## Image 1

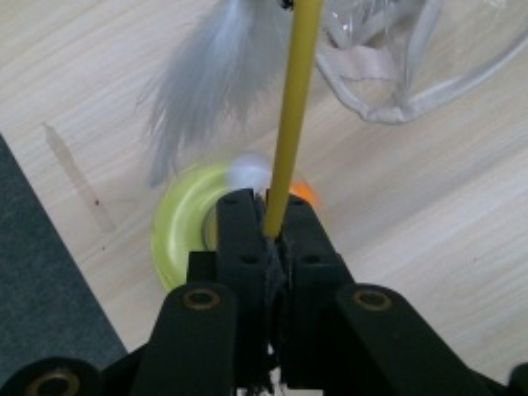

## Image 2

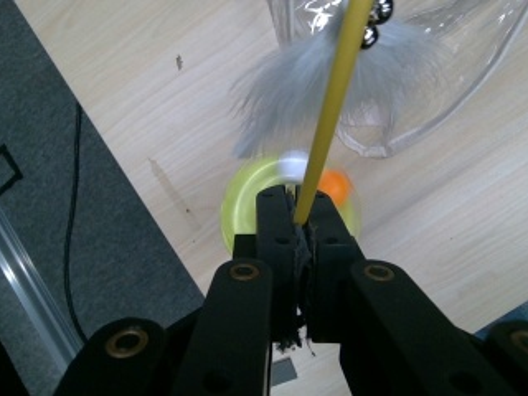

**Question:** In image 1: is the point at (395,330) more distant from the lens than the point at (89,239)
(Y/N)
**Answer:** N

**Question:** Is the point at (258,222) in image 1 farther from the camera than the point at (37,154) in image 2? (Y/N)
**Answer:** N

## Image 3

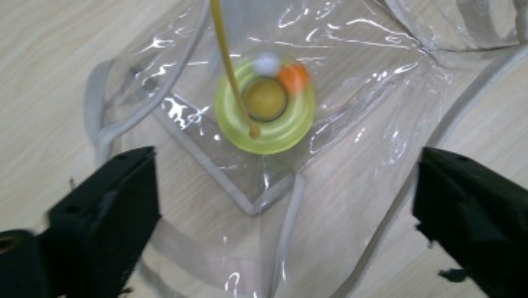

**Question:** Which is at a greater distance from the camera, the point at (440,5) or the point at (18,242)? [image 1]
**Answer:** the point at (18,242)

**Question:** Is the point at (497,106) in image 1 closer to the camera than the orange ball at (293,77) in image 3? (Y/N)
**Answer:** N

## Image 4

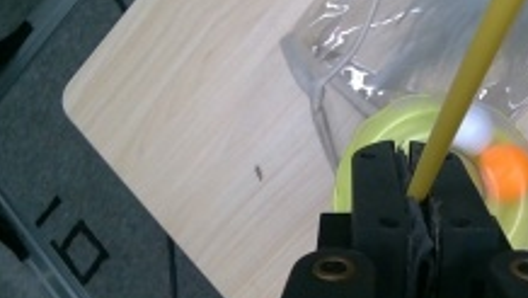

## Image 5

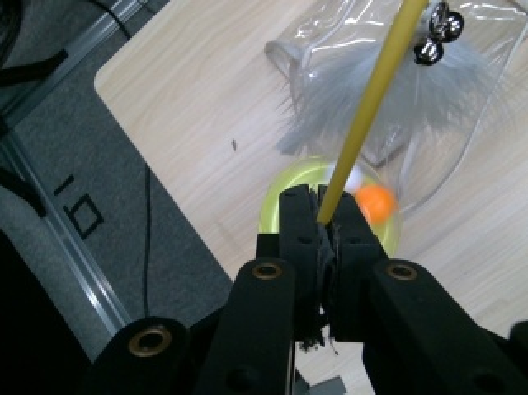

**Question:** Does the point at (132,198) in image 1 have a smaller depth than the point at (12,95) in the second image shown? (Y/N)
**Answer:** Y

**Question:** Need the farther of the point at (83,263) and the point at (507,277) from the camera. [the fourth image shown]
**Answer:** the point at (83,263)

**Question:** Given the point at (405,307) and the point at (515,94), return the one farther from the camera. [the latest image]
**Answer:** the point at (515,94)

